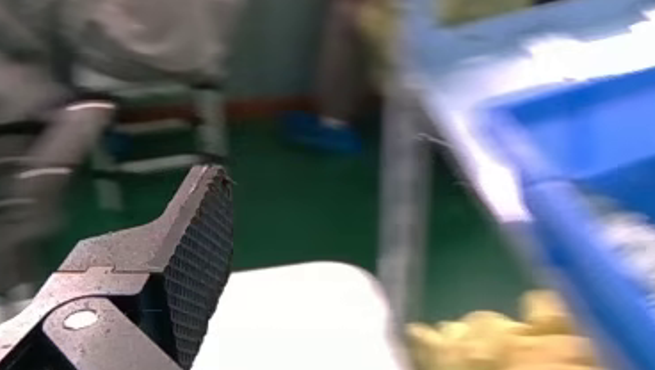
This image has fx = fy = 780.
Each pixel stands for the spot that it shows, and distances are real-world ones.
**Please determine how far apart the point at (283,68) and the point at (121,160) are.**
It comes to 0.63 metres.

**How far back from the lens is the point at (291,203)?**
2.41 metres or so.

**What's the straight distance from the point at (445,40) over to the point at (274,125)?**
Close to 2.18 metres.

